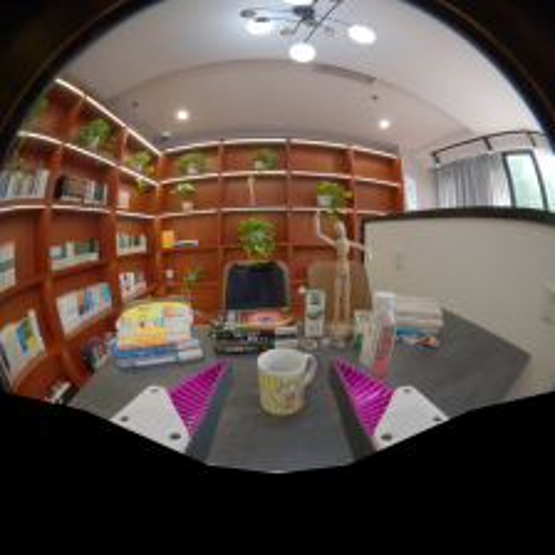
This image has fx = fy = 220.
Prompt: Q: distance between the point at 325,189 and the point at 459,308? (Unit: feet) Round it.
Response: About 7ft.

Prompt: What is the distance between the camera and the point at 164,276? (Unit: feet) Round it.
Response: About 9ft.

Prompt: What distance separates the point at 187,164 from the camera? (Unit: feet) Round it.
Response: About 7ft.

